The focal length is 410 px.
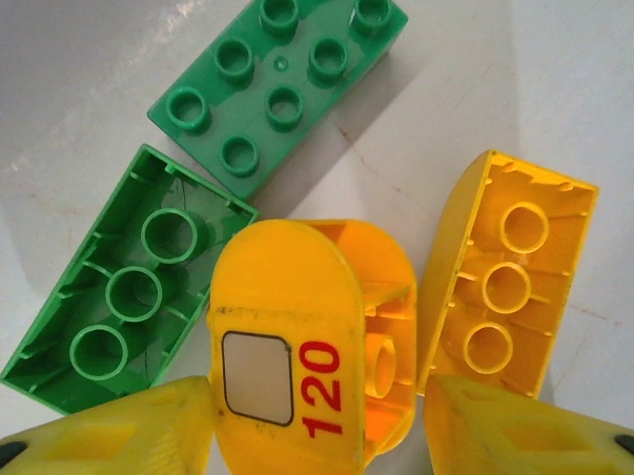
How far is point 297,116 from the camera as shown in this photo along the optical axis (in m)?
0.10

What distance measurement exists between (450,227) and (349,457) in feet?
0.21

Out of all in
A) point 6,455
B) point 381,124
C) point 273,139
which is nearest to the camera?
point 6,455

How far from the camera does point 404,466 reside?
12.5 cm

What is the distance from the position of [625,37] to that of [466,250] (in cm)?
9.1

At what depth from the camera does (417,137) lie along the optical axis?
0.12 metres

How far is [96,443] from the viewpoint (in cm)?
7.1

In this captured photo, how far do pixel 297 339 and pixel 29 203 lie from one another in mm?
90

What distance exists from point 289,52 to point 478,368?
0.09m

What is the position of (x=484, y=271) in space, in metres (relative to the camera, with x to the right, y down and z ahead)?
(0.042, 0.009, 0.104)

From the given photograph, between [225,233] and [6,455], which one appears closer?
[6,455]

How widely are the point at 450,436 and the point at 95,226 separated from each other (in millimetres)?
88

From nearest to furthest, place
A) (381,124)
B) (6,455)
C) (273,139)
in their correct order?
(6,455) → (273,139) → (381,124)

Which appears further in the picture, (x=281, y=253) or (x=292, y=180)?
(x=292, y=180)

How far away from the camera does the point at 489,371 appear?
104 mm

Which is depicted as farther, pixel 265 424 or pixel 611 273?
pixel 611 273

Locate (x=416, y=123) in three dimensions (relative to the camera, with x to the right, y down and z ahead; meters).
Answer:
(0.030, -0.034, 0.125)

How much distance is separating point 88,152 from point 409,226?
0.10 m

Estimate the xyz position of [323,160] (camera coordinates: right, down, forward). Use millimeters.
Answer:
(2, -23, 122)

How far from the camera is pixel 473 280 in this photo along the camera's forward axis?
105mm

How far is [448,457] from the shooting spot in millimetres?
79

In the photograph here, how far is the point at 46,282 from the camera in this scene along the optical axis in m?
0.11

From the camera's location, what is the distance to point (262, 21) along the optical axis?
9.8cm
